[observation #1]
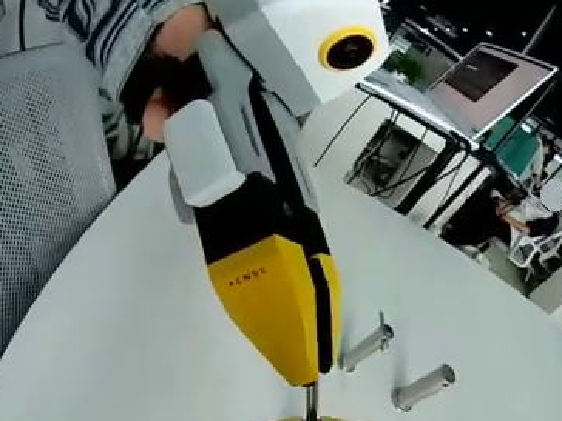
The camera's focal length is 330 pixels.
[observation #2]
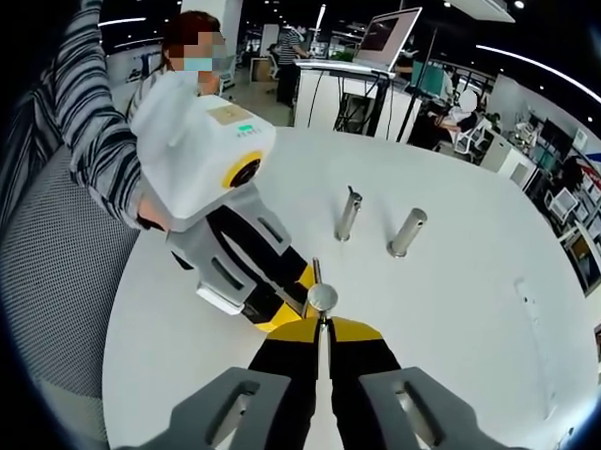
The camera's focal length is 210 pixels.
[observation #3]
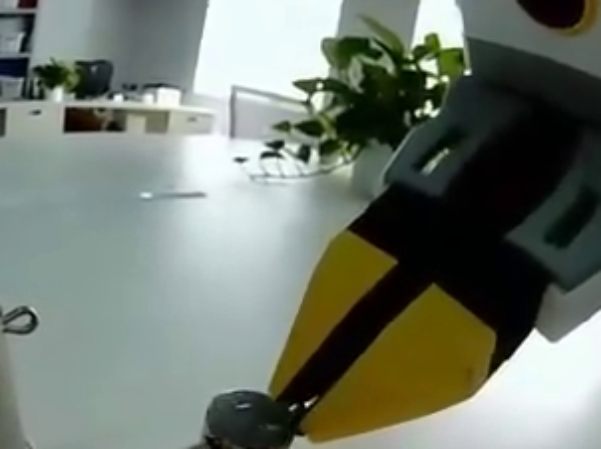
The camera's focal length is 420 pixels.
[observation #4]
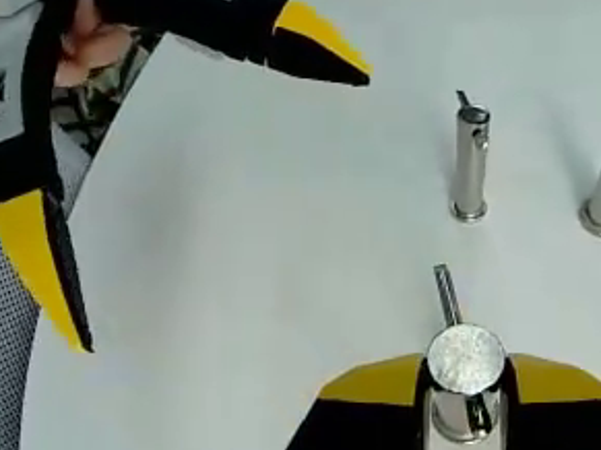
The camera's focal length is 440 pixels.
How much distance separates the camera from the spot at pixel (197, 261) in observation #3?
~31.5 centimetres.
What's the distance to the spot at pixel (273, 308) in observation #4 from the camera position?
~20.2 centimetres.
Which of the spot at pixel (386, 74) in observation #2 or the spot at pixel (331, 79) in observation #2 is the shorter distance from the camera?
The spot at pixel (386, 74) in observation #2.
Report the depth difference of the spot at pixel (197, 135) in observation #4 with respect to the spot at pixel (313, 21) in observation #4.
~12.9 centimetres.
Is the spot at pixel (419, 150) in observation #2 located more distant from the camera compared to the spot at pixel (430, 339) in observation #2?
Yes.
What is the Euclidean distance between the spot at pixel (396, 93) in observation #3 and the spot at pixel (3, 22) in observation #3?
~507.4 centimetres.
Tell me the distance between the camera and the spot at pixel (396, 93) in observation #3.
~74.1 centimetres.
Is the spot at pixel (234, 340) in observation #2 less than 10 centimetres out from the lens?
No.
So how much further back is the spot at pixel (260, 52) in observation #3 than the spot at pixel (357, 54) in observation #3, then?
~293.0 centimetres.
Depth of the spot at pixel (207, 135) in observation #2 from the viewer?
~8.1 centimetres.
